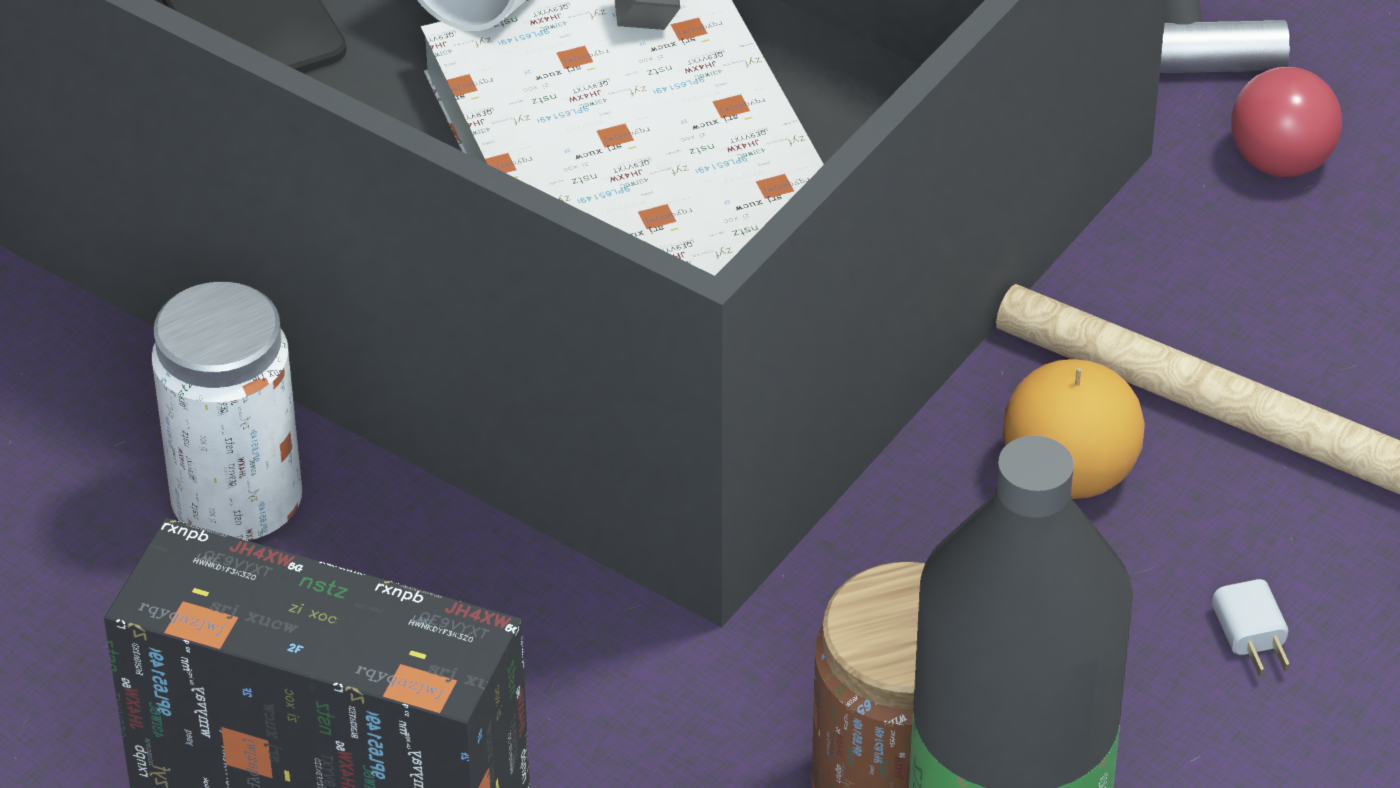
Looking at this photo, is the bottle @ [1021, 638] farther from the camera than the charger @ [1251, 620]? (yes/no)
No.
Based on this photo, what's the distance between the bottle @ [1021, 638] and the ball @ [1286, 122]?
1.9 ft.
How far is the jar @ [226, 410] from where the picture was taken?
6.8 ft.
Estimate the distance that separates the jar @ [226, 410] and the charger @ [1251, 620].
1.6 ft.
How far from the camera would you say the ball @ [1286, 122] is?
7.5 ft.
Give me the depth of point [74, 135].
7.2 ft.
